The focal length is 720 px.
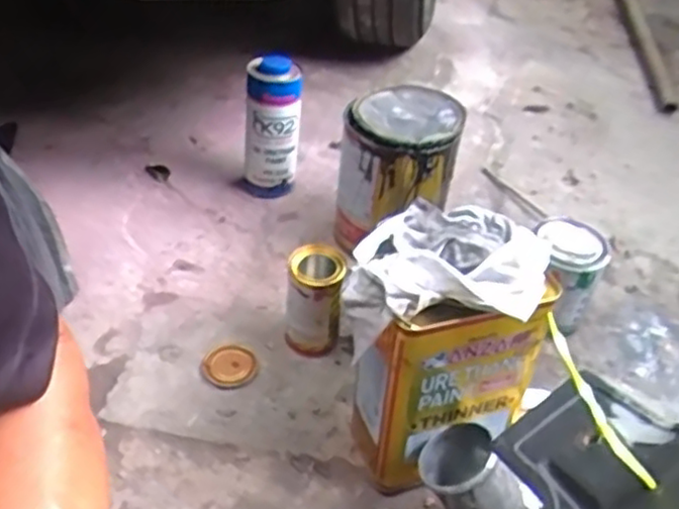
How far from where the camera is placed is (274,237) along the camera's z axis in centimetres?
105.9

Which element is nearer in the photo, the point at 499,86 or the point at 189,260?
the point at 189,260

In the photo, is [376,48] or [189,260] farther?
[376,48]

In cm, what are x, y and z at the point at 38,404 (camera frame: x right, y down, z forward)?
(-12.0, 6.0, 28.6)

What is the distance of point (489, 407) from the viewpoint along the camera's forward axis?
73.6 centimetres

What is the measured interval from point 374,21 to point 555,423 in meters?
1.195

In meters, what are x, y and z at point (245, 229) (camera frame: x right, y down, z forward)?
(-0.142, -0.037, 1.081)

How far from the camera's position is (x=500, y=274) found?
62.7 centimetres

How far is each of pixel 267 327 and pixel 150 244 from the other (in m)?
0.245

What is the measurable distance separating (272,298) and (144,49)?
2.018 ft

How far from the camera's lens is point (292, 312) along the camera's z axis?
0.872 metres

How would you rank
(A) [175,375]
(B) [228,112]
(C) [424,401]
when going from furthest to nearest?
(B) [228,112] > (A) [175,375] > (C) [424,401]

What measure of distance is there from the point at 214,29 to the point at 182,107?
178mm

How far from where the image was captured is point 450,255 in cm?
64.1

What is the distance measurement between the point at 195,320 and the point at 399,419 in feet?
1.148

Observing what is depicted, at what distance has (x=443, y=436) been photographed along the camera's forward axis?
28.31 inches

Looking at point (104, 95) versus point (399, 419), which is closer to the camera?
point (399, 419)

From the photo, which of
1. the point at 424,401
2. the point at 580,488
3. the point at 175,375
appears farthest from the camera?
the point at 175,375

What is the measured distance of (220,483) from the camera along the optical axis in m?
0.779

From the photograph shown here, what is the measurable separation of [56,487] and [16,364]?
4.9 centimetres

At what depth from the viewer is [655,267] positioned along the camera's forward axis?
1.099m

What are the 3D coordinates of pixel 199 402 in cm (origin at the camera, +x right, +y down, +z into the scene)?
(-16.5, 17.5, 84.6)

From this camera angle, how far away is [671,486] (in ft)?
0.971
